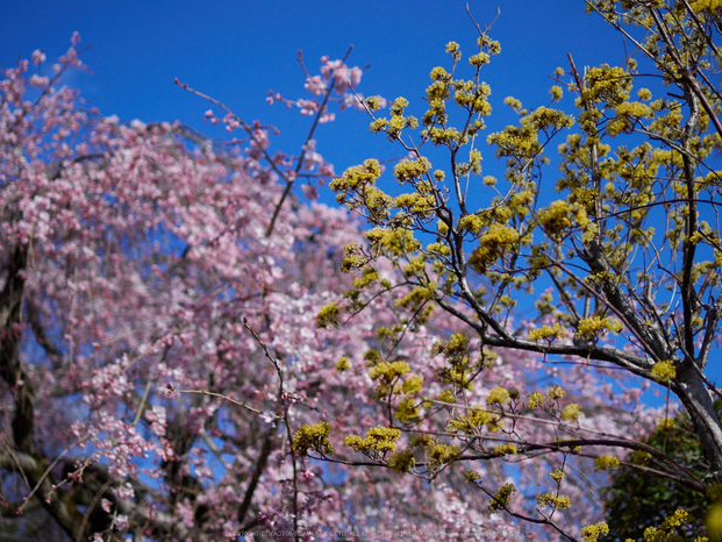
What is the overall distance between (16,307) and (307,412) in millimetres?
3459

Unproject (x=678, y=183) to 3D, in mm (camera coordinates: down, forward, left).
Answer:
(-494, 2949, -1787)

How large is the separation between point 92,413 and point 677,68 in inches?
227

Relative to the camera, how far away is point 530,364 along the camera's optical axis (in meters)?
7.32

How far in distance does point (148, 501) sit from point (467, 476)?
4429 millimetres

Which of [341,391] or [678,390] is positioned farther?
[341,391]

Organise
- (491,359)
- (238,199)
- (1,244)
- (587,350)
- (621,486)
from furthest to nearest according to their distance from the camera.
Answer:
1. (238,199)
2. (1,244)
3. (621,486)
4. (491,359)
5. (587,350)

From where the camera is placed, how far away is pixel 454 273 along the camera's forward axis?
2896mm

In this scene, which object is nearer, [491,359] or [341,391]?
[491,359]

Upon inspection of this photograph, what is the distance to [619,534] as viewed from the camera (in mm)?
4482

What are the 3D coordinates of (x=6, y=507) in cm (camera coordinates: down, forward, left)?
(237, 539, 355)

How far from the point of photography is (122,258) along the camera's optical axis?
6.66 m

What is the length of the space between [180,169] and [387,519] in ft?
16.6

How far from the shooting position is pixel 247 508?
508 cm

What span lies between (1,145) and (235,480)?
522cm

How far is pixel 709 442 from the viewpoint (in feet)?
7.36

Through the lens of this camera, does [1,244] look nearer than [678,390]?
No

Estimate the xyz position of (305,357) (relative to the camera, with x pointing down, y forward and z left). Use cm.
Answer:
(91, 557, 58)

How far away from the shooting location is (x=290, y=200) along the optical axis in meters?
7.73

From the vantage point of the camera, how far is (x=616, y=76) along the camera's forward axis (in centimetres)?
255

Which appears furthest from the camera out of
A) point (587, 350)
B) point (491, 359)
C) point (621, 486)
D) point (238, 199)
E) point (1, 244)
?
point (238, 199)

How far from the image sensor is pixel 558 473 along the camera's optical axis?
95.1 inches

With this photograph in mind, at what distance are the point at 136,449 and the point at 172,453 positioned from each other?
0.45 m
